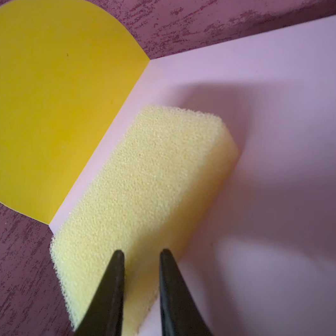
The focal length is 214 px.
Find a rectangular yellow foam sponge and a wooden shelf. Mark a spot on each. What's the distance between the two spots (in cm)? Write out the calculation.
Rectangular yellow foam sponge: pixel (151, 171), depth: about 11.2 cm
Wooden shelf: pixel (331, 105), depth: about 10.0 cm
Offset in the image plane: about 8.9 cm
Depth offset = 11.2 - 10.0 = 1.2 cm
Total distance = sqrt(offset in the image plane^2 + depth offset^2) = sqrt(8.9^2 + 1.2^2) = 9.0 cm
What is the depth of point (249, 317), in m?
0.08
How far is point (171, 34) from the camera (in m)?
0.45
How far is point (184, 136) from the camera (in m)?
0.11
